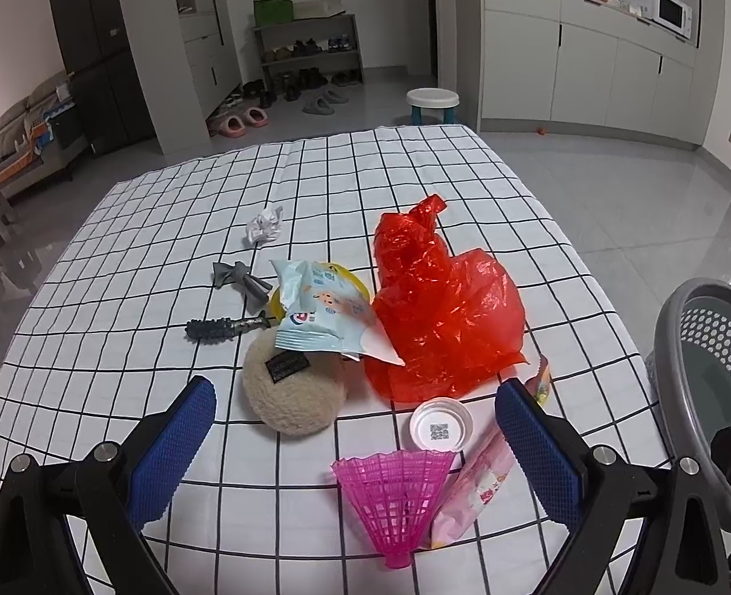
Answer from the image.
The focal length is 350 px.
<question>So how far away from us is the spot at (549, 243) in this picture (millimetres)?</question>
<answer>I'd estimate 321 mm.</answer>
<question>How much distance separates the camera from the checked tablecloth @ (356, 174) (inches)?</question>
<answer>About 17.2 in.</answer>
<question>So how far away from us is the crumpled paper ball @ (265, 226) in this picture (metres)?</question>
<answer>Looks like 0.336 m.</answer>
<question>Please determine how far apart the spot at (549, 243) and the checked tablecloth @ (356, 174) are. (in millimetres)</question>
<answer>Roughly 256 mm in a straight line.</answer>
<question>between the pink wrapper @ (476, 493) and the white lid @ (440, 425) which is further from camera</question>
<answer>The white lid.</answer>
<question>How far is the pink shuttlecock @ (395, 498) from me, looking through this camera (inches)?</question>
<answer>6.1 in or so.</answer>
